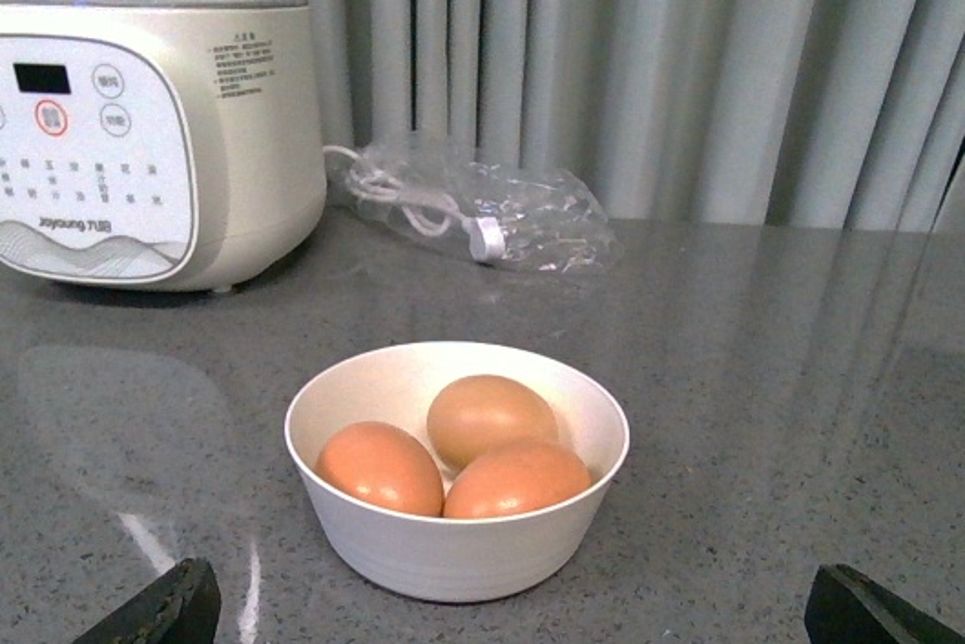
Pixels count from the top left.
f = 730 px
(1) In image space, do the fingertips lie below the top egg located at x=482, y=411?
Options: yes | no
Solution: yes
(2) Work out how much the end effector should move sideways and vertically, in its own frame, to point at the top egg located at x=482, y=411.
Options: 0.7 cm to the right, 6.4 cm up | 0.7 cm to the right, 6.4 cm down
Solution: 0.7 cm to the right, 6.4 cm down
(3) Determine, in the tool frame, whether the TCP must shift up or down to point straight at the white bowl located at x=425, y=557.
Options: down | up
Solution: down
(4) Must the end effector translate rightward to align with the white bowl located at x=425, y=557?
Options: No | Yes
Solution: No
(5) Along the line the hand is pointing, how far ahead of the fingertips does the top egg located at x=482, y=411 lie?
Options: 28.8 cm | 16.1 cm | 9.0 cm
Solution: 16.1 cm
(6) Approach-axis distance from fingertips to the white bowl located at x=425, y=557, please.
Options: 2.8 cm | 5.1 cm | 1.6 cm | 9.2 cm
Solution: 9.2 cm
